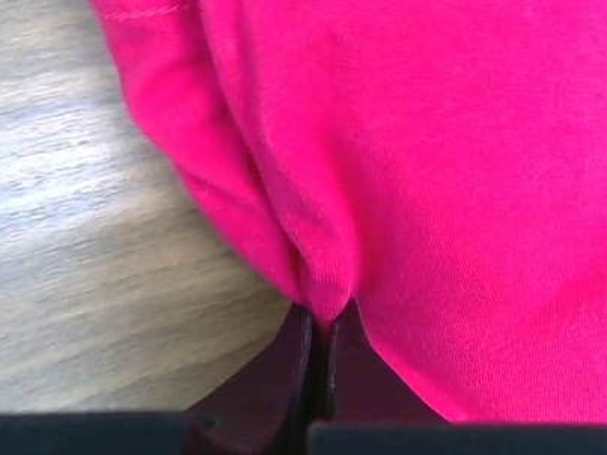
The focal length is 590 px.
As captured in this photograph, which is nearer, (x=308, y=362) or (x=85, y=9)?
(x=308, y=362)

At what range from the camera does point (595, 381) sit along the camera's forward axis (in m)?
0.139

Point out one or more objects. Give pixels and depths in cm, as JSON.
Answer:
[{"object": "red t-shirt", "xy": [544, 140], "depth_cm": 12.7}]

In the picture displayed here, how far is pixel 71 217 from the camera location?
141 millimetres

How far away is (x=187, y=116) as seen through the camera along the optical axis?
130 mm

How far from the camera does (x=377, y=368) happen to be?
0.095m

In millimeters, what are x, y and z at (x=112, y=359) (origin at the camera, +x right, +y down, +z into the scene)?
(-47, 33, 149)

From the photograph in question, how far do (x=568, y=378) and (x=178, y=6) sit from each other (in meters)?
0.122

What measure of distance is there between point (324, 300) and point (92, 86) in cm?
7.1

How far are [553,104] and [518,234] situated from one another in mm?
29

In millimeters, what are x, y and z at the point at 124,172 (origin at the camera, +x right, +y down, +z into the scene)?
(-42, -13, 142)

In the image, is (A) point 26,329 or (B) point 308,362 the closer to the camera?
(B) point 308,362

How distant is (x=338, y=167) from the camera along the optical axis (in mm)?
124

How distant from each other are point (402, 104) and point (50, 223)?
85 mm

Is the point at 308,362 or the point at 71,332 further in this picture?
the point at 71,332

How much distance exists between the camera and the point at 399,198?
0.124 metres

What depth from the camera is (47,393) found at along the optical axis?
148 mm

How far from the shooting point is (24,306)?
0.143m
